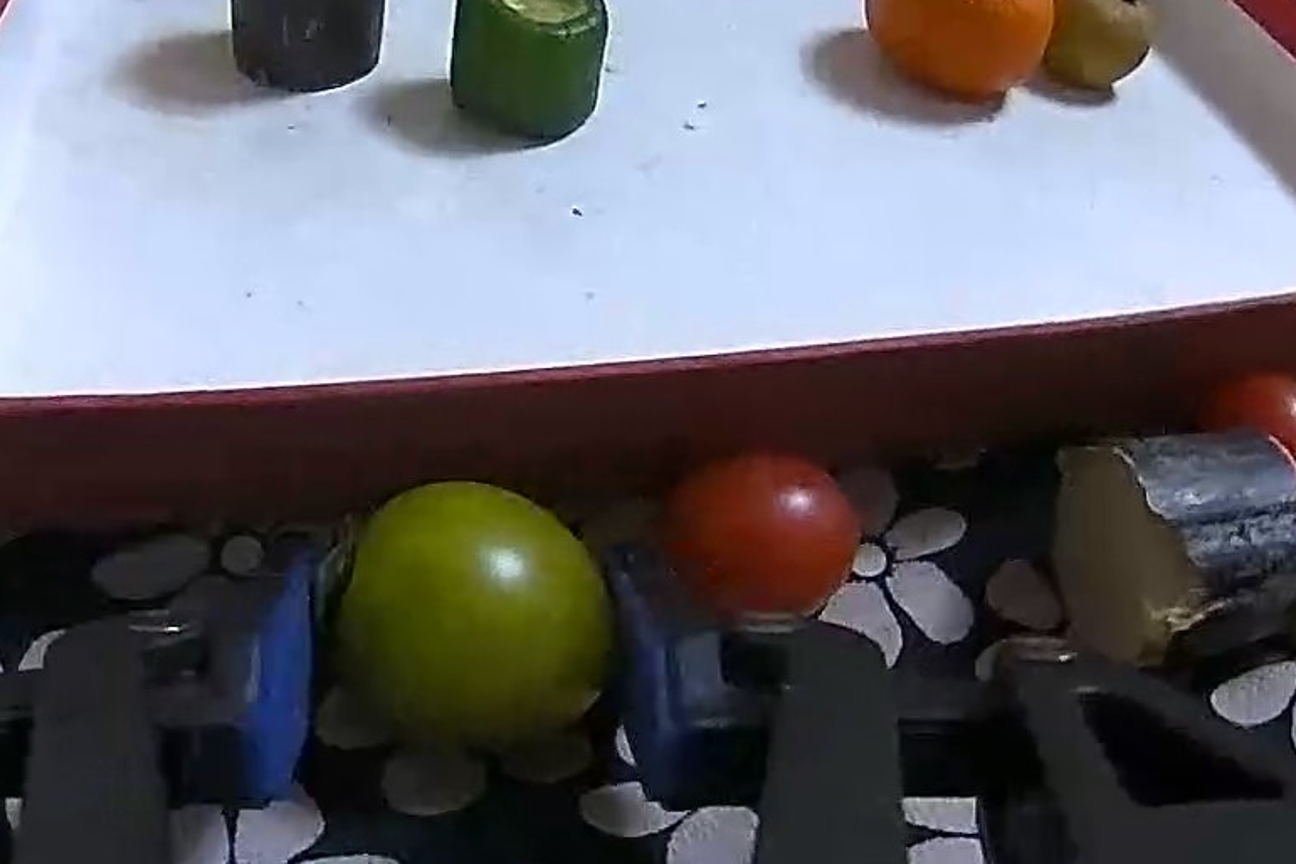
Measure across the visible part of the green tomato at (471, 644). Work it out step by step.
True size ≈ 2.9 cm
Edges: (457, 748), (493, 487)
Size in pixels = √((493 − 457)² + (748 − 487)²) = 263 px
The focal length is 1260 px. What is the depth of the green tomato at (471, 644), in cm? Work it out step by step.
Distance = focal length × true size ÷ size in pixels = 1260 × 2.9 ÷ 263 = 13.9 cm
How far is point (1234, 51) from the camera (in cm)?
29.3
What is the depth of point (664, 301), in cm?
21.7
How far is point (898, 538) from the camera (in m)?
0.180
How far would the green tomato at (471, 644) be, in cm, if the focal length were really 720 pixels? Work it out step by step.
Distance = focal length × true size ÷ size in pixels = 720 × 2.9 ÷ 263 = 7.9 cm
